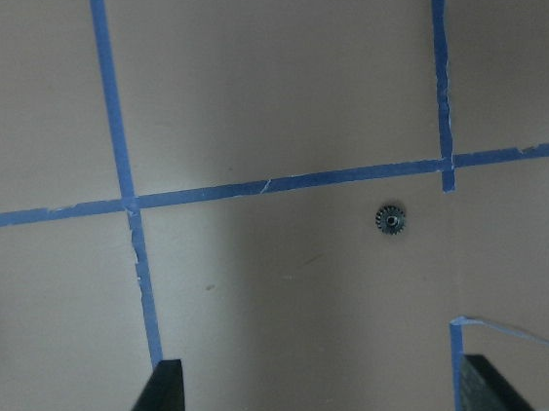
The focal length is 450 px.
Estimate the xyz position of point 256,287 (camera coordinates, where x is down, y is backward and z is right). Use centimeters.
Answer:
(6.5, -35.7, -1.4)

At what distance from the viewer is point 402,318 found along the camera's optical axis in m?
0.36

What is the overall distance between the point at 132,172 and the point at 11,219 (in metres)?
0.10

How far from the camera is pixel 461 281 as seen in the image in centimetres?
35.7

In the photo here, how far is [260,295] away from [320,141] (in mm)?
129

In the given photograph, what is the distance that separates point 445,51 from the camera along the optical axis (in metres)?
0.33

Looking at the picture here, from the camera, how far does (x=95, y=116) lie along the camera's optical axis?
0.34 m

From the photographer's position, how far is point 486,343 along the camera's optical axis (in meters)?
0.36

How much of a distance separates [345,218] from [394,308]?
0.08 meters

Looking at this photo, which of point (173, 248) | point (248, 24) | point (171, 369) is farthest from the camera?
point (173, 248)

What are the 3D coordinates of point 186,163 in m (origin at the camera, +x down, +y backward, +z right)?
(-0.032, -0.343, -0.066)

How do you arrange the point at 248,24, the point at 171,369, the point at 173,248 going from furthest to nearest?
1. the point at 173,248
2. the point at 248,24
3. the point at 171,369

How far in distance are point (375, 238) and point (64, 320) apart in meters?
0.25

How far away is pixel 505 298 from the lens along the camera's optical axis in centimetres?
35.9

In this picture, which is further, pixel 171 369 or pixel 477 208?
pixel 477 208

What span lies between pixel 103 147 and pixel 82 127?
0.02 meters

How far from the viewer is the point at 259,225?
1.147ft

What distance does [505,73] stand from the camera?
0.33m

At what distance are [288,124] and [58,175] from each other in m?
0.18

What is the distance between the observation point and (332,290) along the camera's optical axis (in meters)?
0.36

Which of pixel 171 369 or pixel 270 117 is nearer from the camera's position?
pixel 171 369

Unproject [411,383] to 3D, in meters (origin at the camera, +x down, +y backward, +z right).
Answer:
(0.146, -0.369, 0.113)
